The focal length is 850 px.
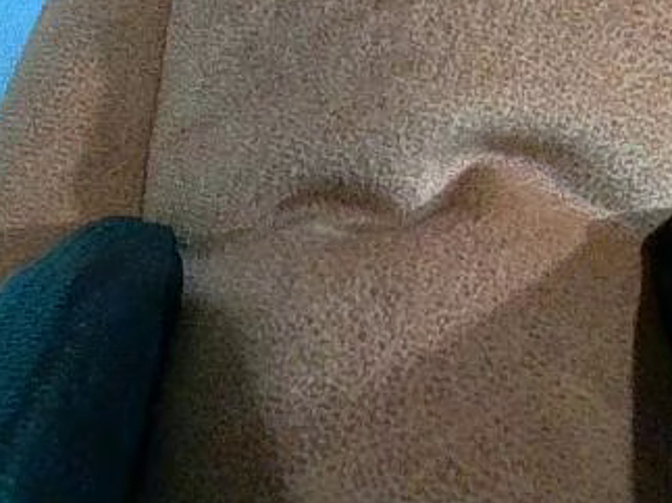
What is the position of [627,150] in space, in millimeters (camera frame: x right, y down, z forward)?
(32, -11, 91)

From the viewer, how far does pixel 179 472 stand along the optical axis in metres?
0.086

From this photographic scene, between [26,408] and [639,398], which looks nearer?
[26,408]

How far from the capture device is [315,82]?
0.092 meters

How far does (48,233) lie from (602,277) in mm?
67

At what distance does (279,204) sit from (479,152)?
0.023 metres

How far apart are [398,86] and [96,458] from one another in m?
0.047

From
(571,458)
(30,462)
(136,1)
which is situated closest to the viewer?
(30,462)

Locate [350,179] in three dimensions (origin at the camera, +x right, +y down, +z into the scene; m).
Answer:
(0.002, -0.008, 0.090)

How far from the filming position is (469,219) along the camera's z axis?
89 millimetres

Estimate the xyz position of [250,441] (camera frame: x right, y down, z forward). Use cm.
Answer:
(-0.8, 1.8, 8.4)

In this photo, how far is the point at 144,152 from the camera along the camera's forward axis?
0.356ft

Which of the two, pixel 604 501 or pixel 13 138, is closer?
pixel 604 501

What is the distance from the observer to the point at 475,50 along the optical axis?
0.292ft

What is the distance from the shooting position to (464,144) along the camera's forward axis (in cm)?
8.9

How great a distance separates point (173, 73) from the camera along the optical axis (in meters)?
0.105

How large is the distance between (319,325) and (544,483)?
0.027 meters

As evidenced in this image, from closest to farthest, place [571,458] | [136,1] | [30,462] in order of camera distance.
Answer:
[30,462], [571,458], [136,1]

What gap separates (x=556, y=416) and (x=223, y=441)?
0.109 feet

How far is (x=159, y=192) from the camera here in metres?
0.104

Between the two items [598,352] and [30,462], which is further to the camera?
[598,352]

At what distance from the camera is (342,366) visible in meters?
0.084

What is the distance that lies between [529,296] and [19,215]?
0.210 feet
